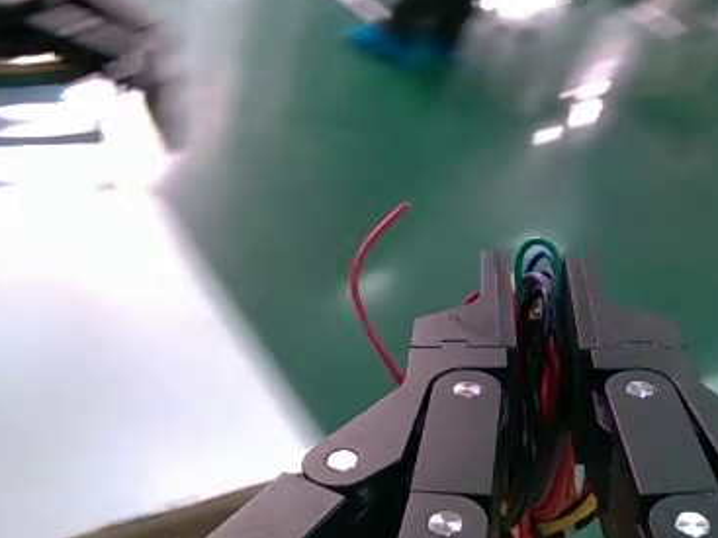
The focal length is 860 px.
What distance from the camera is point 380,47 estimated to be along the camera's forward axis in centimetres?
333.0

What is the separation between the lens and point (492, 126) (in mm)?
3017

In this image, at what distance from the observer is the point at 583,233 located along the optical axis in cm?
257.9

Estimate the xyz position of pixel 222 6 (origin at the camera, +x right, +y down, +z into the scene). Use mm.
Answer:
(-499, -986, 3307)

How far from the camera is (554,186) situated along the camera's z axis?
9.041 feet

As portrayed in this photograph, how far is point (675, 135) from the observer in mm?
3276

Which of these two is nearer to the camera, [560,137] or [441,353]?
[441,353]

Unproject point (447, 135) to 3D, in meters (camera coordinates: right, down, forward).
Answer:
(0.306, -0.451, 2.882)

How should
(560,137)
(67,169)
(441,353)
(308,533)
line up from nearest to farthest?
1. (308,533)
2. (441,353)
3. (67,169)
4. (560,137)

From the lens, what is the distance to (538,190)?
2.721 meters

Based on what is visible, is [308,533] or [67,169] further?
[67,169]

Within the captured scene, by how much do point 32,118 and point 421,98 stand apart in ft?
5.168

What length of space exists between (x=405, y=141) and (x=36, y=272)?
1948 mm

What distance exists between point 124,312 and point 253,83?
2062 millimetres

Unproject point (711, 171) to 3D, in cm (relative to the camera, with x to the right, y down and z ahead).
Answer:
(134.8, -37.6, 311.0)

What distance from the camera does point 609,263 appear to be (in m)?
2.481

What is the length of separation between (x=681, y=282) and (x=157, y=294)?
1.942 metres

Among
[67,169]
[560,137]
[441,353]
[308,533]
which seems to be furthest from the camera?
[560,137]

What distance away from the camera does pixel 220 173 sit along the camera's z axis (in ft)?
7.942

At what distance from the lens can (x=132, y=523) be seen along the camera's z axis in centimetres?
47.1

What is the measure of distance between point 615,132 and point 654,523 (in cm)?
330.7

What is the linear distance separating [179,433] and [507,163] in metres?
2.176

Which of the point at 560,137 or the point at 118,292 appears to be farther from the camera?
the point at 560,137
